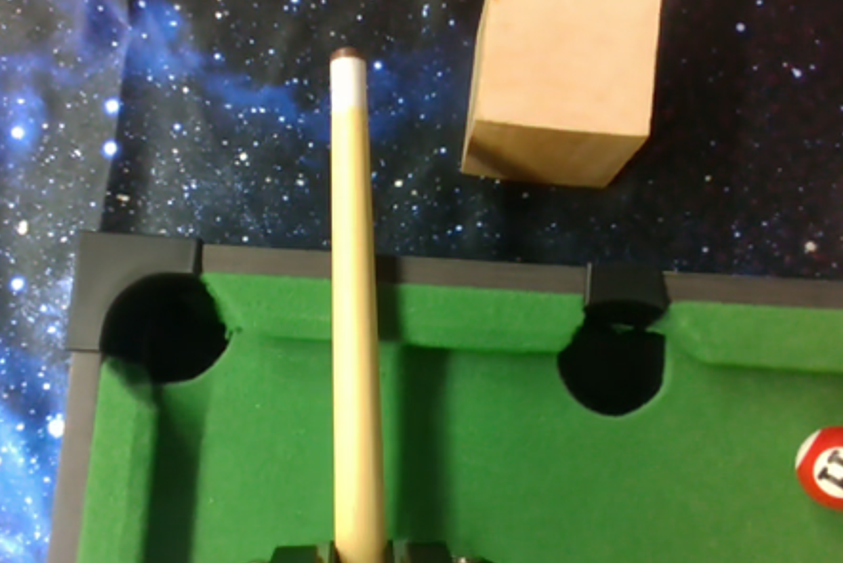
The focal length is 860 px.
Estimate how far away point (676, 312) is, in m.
0.265
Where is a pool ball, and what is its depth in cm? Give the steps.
Location: (842, 460)
Endpoints: (842, 426), (842, 510)
Apparent size = 510 − 426 = 84 px
Physical size ≈ 2.4 cm
Depth = focal length × physical size / apparent size = 860 × 2.4 / 84 = 24.6 cm
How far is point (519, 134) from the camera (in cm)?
29.4
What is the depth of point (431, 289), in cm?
26.1
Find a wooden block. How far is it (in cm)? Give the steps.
Location: (567, 41)
Endpoints: (473, 71), (653, 87)
Apparent size = √((653 − 473)² + (87 − 71)²) = 181 px
Physical size ≈ 5.9 cm
Depth = focal length × physical size / apparent size = 860 × 5.9 / 181 = 28.0 cm
